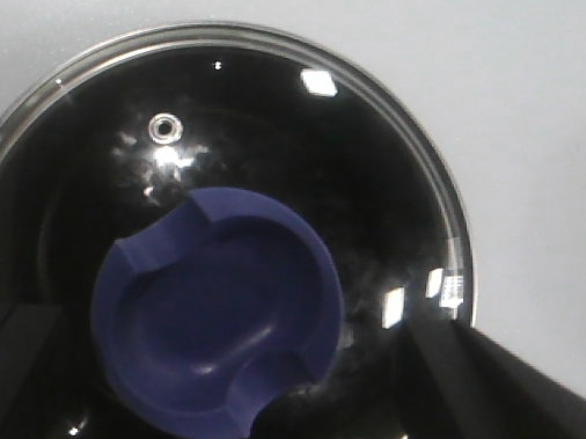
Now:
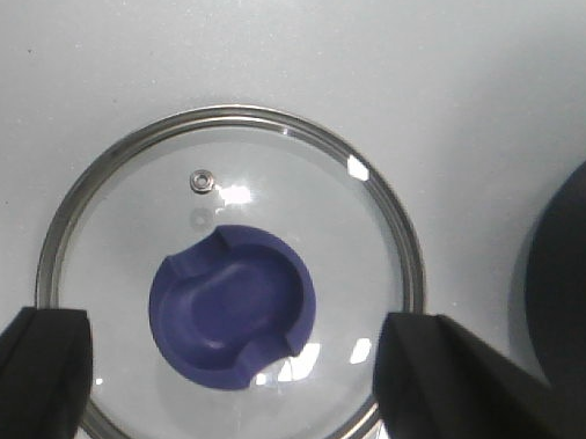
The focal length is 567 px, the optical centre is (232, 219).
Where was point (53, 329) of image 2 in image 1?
on the gripper
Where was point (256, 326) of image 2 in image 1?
moved
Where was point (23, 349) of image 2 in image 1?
on the gripper
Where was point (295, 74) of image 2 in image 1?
out of view
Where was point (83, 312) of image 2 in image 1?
on the gripper
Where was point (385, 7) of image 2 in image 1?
out of view
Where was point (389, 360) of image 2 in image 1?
on the gripper
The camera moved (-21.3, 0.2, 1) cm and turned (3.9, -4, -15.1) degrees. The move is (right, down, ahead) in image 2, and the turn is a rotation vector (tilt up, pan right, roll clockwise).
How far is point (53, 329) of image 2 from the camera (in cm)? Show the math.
In image 1: it moves with the camera, so can't triangulate
Estimated depth ≈ 9.9 cm
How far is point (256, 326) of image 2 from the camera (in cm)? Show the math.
In image 1: it moved, so can't triangulate
Estimated depth ≈ 21.6 cm
